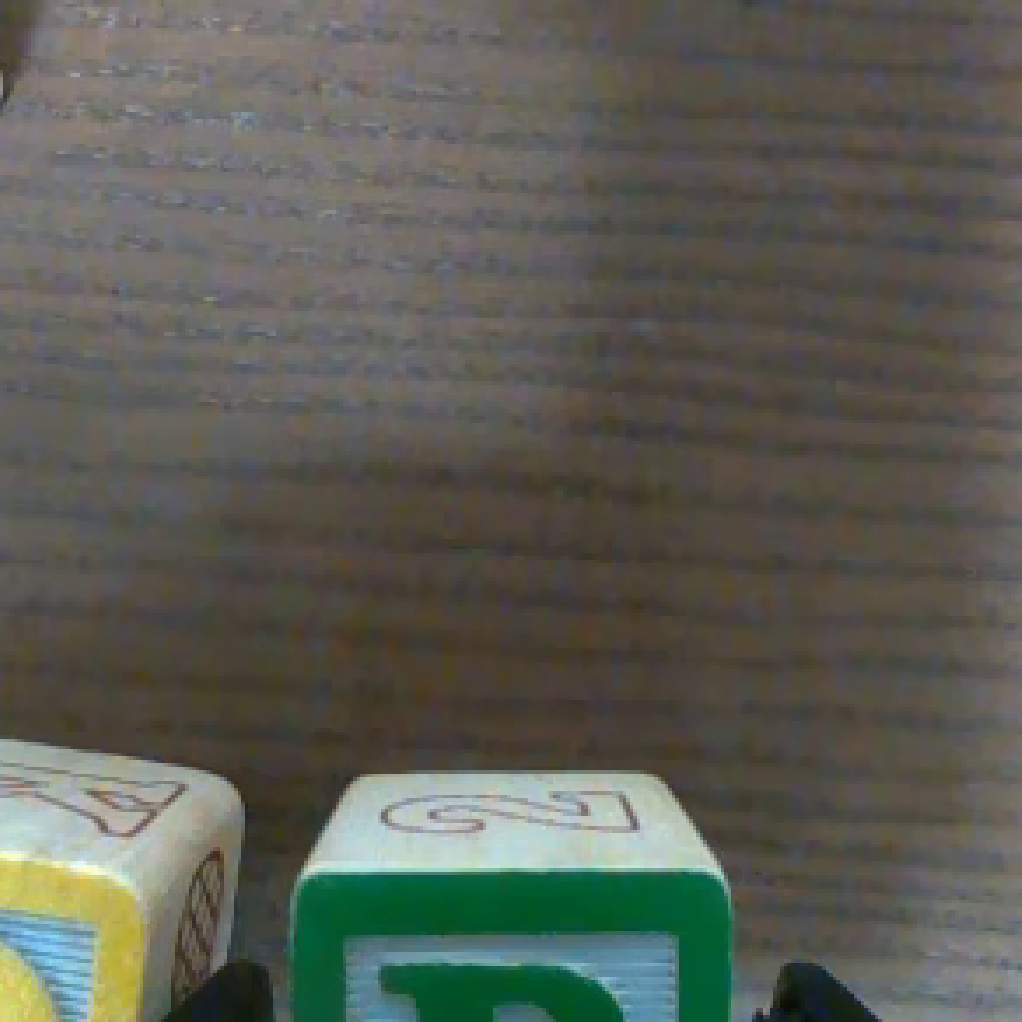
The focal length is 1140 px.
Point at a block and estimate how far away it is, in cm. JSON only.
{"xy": [512, 915], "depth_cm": 7.7}
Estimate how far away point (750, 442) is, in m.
0.104
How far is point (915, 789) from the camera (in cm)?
10.7
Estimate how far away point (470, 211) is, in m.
0.101
